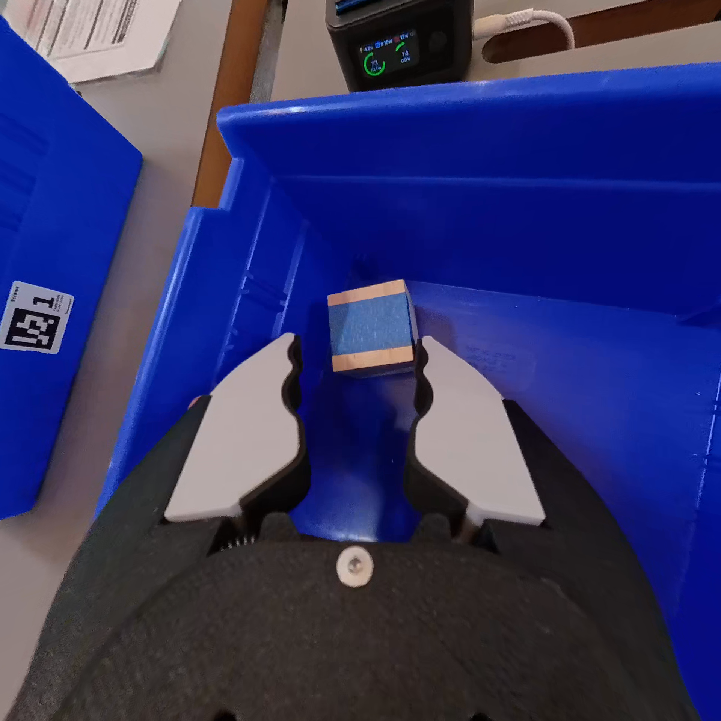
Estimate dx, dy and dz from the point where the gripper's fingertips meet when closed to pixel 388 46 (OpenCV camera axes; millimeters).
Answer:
(17, -163, 22)

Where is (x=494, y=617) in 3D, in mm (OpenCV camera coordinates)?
(20, 38, 45)

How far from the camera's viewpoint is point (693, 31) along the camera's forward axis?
153 mm

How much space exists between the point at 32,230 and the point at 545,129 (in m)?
0.258

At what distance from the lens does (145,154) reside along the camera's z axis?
0.227m

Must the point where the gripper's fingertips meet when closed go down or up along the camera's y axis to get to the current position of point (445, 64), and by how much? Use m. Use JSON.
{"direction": "up", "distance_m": 0.162}

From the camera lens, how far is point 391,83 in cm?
18.6

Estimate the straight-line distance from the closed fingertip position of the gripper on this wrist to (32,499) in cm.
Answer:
25.0

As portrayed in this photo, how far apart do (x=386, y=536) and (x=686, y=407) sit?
0.150 meters

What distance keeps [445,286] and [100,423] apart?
0.784 ft

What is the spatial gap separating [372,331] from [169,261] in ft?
0.519

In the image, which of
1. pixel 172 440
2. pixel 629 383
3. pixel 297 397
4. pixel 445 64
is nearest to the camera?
pixel 172 440

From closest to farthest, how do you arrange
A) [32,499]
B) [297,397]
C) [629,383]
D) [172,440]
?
[172,440] < [297,397] < [629,383] < [32,499]

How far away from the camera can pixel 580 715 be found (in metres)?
0.037

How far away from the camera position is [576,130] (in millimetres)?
75

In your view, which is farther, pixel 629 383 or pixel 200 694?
pixel 629 383

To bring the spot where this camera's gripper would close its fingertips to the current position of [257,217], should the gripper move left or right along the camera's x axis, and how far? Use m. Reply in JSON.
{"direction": "left", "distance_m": 0.039}

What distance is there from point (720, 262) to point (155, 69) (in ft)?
1.214

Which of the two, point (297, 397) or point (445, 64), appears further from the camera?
point (445, 64)

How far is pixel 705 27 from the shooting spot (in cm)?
15.2

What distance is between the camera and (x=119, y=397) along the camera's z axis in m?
0.201

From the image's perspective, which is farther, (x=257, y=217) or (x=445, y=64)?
(x=445, y=64)

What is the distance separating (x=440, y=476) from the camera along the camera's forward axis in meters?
0.069

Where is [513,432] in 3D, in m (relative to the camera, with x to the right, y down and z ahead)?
(0.041, 0.019, 0.080)

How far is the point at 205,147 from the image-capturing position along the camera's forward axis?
0.691 feet

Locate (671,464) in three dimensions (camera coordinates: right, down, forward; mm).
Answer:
(135, 45, 131)

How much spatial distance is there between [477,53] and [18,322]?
32.1 cm
